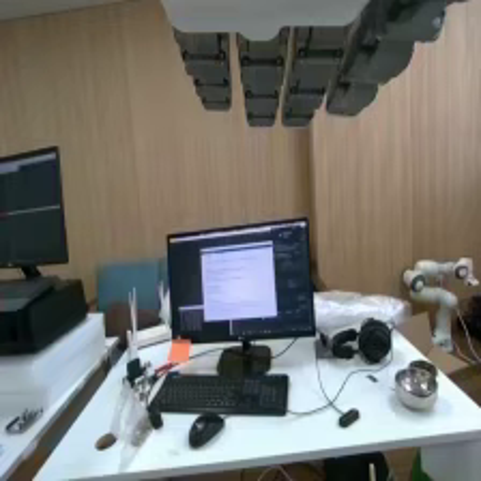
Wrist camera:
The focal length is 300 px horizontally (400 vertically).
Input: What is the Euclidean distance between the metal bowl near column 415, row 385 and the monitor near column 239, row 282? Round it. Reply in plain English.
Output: Between the metal bowl near column 415, row 385 and the monitor near column 239, row 282, the distance is 0.61 m.
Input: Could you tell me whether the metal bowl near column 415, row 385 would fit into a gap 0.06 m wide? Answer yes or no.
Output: no
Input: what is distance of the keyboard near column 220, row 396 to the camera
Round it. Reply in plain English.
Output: The distance from the camera to the keyboard near column 220, row 396 is 0.95 m.
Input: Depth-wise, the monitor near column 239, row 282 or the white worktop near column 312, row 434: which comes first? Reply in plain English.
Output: Comparing the monitor near column 239, row 282 and the white worktop near column 312, row 434, the smaller distance from the camera belongs to the white worktop.
